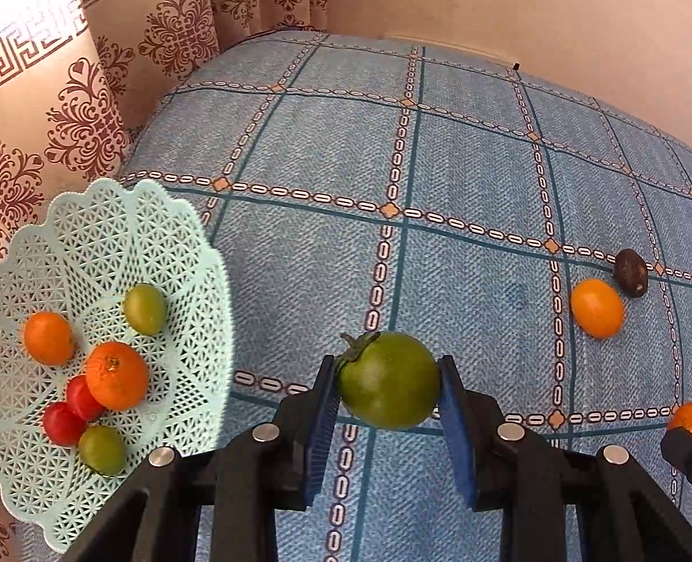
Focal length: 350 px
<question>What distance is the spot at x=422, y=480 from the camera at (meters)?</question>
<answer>0.164 m</answer>
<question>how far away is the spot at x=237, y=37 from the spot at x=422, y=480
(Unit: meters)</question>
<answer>0.580 m</answer>
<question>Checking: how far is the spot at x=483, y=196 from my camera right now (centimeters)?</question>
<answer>25.1 cm</answer>
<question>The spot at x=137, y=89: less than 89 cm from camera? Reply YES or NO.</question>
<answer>YES</answer>
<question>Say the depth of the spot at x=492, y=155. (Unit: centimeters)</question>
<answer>27.1 cm</answer>
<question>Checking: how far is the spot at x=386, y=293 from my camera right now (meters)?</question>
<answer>0.214 m</answer>
